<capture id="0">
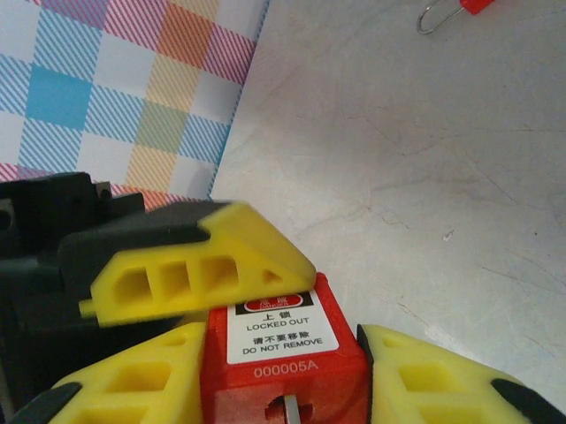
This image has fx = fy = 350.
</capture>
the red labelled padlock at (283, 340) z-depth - 82 mm.
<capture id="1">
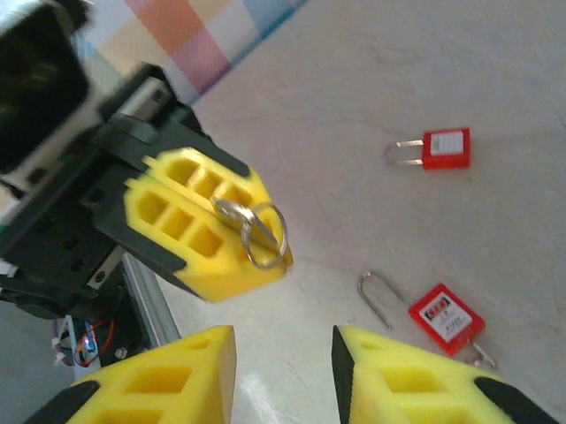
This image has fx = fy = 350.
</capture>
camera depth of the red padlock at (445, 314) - 280 mm.
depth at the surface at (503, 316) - 279 mm.
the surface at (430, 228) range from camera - 343 mm.
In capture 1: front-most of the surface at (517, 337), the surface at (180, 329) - The surface at (517, 337).
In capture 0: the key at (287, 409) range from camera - 73 mm.
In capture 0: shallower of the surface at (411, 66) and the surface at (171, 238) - The surface at (171, 238).
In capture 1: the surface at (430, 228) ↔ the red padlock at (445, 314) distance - 93 mm.
